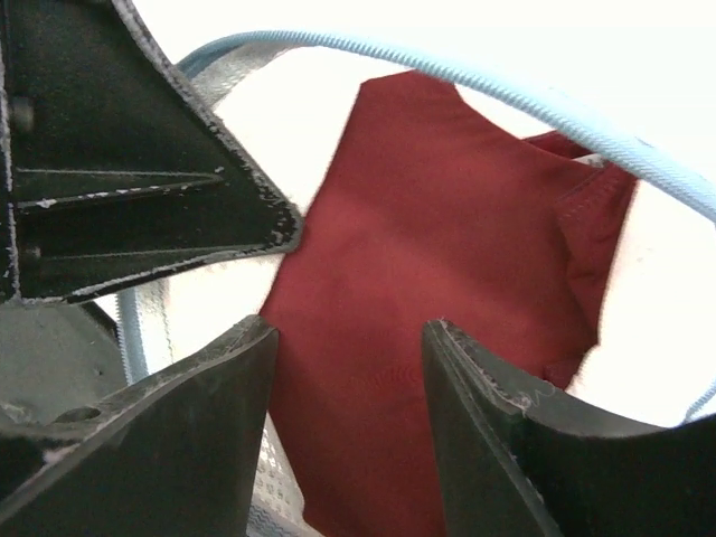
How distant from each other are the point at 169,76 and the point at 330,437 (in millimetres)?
116

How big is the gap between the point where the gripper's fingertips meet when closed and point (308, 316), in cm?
1.8

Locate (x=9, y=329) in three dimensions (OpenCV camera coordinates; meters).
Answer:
(-0.172, 0.030, 0.236)

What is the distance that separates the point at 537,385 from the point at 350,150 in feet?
0.366

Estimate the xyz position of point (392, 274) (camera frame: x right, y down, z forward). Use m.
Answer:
(0.012, 0.002, 0.164)

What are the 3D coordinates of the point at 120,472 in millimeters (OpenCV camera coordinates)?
(-28, 24, 58)

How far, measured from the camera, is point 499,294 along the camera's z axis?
0.164m

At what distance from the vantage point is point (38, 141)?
0.098 m

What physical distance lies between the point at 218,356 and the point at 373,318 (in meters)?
0.064

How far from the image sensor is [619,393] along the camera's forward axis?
0.158 m

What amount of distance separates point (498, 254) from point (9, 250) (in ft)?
0.445

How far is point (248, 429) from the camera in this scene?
0.124 metres

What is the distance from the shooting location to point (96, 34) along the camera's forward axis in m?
0.096

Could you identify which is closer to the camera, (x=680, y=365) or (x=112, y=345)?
(x=680, y=365)

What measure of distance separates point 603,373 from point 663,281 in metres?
0.037

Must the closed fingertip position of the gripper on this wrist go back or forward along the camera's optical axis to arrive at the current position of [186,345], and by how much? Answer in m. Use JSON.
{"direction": "forward", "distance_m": 0.023}

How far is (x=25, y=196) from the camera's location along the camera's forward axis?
9.8 cm

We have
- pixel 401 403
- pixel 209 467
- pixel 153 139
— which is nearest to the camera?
pixel 209 467

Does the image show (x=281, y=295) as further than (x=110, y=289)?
Yes

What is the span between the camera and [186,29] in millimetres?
239

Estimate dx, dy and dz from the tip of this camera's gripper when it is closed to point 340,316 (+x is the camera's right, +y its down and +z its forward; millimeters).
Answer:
(-2, -2, 12)

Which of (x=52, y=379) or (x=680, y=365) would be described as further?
(x=52, y=379)

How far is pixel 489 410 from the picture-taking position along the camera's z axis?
8.2 centimetres

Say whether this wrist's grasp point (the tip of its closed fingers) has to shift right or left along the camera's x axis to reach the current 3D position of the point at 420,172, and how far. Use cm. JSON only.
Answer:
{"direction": "right", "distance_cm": 2.5}

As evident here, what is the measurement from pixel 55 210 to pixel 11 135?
1.9cm

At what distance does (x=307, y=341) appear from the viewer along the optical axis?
161 mm

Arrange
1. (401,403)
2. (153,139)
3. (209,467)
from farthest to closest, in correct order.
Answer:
(401,403) → (153,139) → (209,467)
